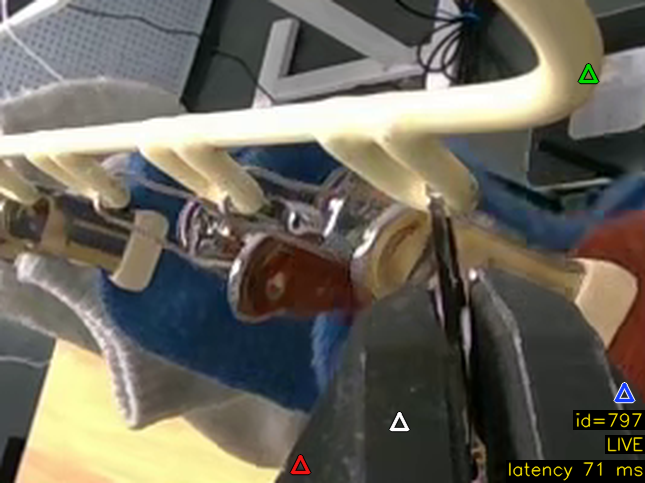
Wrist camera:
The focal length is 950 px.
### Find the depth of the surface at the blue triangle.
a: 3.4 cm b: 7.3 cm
b

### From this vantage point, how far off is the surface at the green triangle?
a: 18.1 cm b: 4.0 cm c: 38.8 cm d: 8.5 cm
d

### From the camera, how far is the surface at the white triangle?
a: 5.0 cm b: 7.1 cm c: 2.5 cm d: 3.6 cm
b

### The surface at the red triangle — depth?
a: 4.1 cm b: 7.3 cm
b

